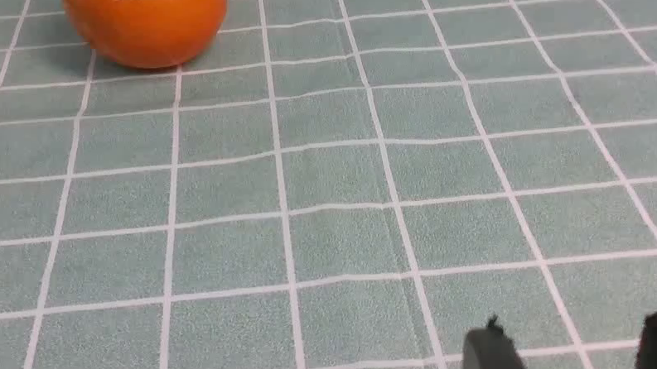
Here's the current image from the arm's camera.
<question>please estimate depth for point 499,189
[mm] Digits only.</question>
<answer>322</answer>
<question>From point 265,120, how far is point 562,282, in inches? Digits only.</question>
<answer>6.1</answer>
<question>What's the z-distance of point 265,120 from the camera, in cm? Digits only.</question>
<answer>36.3</answer>
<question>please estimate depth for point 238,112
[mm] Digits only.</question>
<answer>369</answer>
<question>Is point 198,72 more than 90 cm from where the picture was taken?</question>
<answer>No.</answer>
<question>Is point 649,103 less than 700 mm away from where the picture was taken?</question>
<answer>Yes.</answer>
